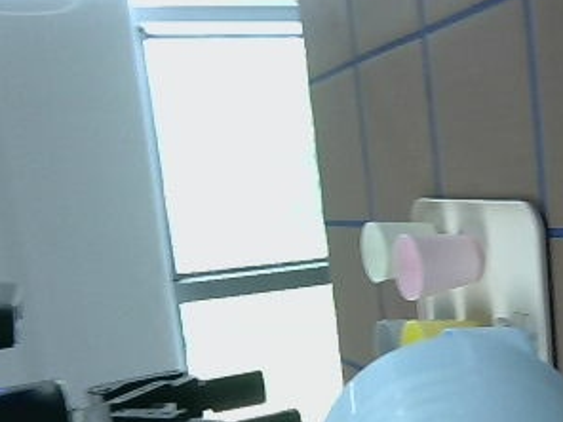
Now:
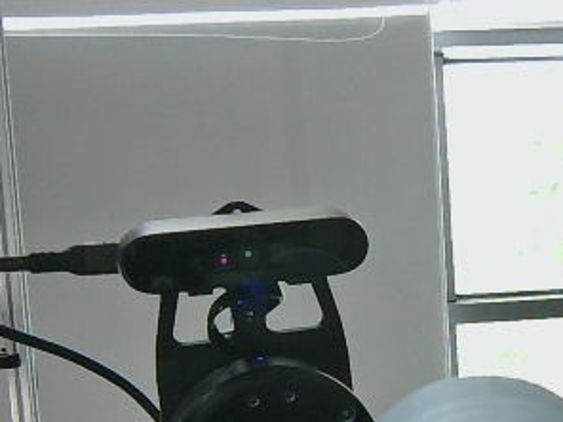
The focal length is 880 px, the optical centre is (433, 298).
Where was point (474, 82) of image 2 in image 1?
[179, 58]
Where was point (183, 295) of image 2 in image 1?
moved
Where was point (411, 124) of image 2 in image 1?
[117, 103]
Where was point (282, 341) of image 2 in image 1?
moved
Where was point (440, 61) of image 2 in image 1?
[141, 37]
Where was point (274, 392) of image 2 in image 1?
moved
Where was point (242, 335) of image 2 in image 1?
moved
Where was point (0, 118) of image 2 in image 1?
out of view
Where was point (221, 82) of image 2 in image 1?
out of view
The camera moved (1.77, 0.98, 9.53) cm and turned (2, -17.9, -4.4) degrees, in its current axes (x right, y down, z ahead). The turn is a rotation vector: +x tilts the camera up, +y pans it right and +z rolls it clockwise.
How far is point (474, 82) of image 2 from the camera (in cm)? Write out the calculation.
In image 1: (179, 58)
Lens distortion: small
Corrected for the turn = (179, 58) rotated by (-2, 17.9, 4.4) degrees = (478, 91)
Disparity in y = 91 - 82 = 9 px, too small to triangulate
Estimated depth ≈ 274.8 cm
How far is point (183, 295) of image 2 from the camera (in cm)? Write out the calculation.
In image 1: it moved, so can't triangulate
Estimated depth ≈ 31.9 cm
